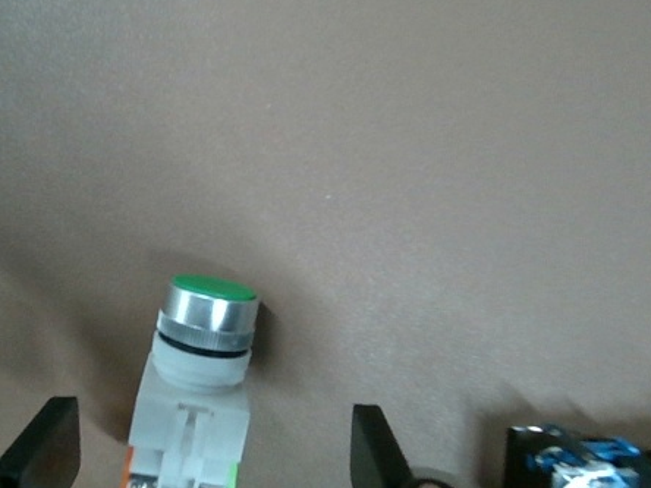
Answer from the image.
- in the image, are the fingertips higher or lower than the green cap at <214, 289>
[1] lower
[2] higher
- 1
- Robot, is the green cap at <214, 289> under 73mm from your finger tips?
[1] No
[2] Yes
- 2
